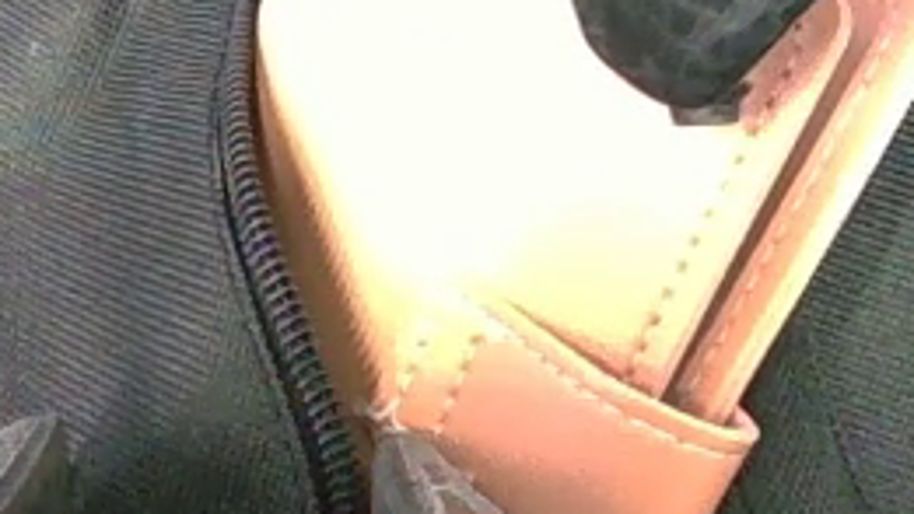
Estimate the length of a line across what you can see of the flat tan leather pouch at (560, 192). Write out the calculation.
Actual size ≈ 6.6 cm
Edges: (257, 49), (795, 303)
Size in pixels = √((795 − 257)² + (303 − 49)²) = 595 px
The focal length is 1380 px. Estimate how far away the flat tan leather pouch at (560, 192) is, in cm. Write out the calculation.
Depth = focal length × actual size / size in pixels = 1380 × 6.6 / 595 = 15.3 cm
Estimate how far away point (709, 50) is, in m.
0.107
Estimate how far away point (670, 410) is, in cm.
13.6
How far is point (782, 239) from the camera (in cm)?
13.7
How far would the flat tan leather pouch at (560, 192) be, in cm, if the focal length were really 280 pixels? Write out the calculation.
Depth = focal length × actual size / size in pixels = 280 × 6.6 / 595 = 3.1 cm
